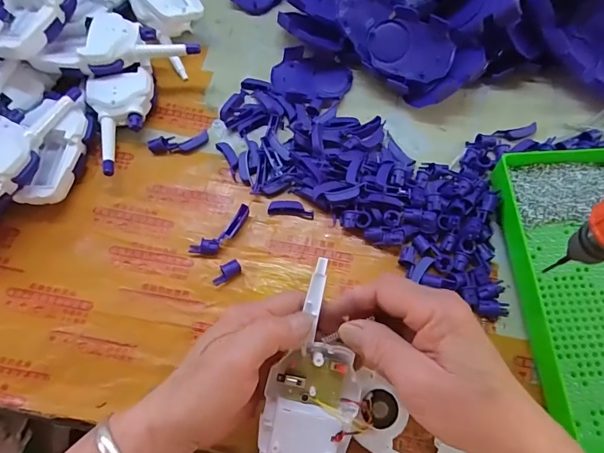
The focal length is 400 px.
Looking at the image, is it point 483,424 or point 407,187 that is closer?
point 483,424

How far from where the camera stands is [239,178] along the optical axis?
400mm

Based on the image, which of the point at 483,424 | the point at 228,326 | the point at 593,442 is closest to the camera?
the point at 483,424

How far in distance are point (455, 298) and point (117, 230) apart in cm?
30.4

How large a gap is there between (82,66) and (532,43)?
0.457 metres

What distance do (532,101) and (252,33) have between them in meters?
0.318

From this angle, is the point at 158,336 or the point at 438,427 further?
the point at 158,336

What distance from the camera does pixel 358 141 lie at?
39.7cm

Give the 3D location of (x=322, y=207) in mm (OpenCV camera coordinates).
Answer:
(19, -18, 381)

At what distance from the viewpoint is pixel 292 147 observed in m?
0.400

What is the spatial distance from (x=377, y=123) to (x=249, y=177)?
0.141 meters

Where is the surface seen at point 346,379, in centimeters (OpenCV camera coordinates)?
(3.1, 10.6, 27.9)

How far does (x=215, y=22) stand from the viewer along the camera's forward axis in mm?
478

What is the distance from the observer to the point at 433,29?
0.406m

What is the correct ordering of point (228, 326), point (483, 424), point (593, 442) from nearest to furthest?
point (483, 424) < point (228, 326) < point (593, 442)

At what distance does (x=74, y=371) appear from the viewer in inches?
13.10

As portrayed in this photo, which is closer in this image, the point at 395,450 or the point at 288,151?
the point at 395,450

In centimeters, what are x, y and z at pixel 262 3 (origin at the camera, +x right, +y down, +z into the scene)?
(-4.6, -26.1, 47.3)

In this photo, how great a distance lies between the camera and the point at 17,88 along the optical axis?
1.336ft

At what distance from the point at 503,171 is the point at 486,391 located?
21.5cm

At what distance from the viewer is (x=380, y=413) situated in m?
0.306

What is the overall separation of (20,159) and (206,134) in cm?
16.5

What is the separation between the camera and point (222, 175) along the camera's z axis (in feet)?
1.319
